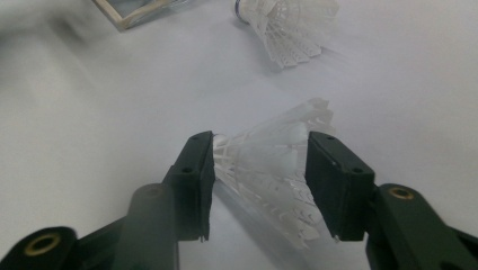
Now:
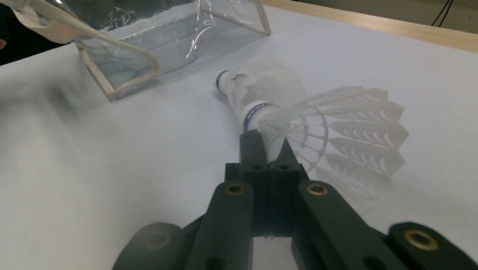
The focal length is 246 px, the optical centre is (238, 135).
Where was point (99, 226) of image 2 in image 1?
[120, 148]
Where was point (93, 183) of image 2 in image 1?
[109, 110]
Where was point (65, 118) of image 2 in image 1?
[74, 49]
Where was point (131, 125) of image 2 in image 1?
[144, 54]
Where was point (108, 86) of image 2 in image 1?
[116, 14]
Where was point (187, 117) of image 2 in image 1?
[204, 45]
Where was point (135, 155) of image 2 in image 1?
[151, 83]
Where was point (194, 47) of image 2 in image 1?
out of view
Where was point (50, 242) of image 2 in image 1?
[73, 162]
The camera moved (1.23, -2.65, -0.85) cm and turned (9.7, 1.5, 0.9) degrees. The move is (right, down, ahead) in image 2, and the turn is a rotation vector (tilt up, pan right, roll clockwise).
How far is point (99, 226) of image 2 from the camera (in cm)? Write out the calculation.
Same point in image 1: (120, 148)
Lens distortion: small
Without the rotation = (120, 148) rotated by (-9.7, -1.5, -0.9) degrees = (109, 193)
Shift in y = 193 − 226 = -33 px
Pixels from centre = 193 − 135 = 58 px
Depth = (focal length × move down − pixels from centre × move ahead) ÷ shift = (246 × (-2.65) − 58 × (-0.85)) ÷ (-33) = (-651.9 − (-49.3)) ÷ (-33) = -602.6 ÷ (-33) = 18.3 cm
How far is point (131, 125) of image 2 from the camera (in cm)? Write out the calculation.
Same point in image 1: (144, 54)
Lens distortion: small
Without the rotation = (144, 54) rotated by (-9.7, -1.5, -0.9) degrees = (140, 99)
Shift in y = 99 − 125 = -26 px
Pixels from centre = 99 − 135 = -36 px
Depth = (focal length × move down − pixels from centre × move ahead) ÷ shift = (246 × (-2.65) − (-36) × (-0.85)) ÷ (-26) = (-651.9 − 30.6) ÷ (-26) = -682.5 ÷ (-26) = 26.2 cm
